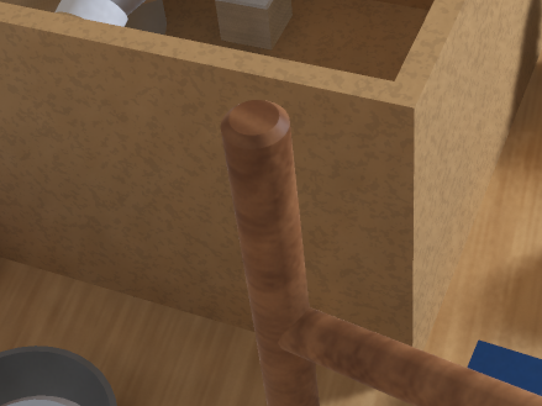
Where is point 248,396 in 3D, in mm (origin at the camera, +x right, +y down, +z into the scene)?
(-10, 89, 528)

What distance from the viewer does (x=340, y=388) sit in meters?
0.527

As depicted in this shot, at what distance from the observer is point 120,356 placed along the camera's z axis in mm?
549

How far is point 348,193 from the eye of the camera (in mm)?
448

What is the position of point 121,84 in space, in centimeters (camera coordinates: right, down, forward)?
(-5.9, -4.7, 45.4)

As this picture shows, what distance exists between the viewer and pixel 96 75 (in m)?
0.456

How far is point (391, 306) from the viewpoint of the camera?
49.2cm

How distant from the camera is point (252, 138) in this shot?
0.235 meters

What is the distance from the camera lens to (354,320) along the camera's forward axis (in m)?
0.511

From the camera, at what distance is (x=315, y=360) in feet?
0.914
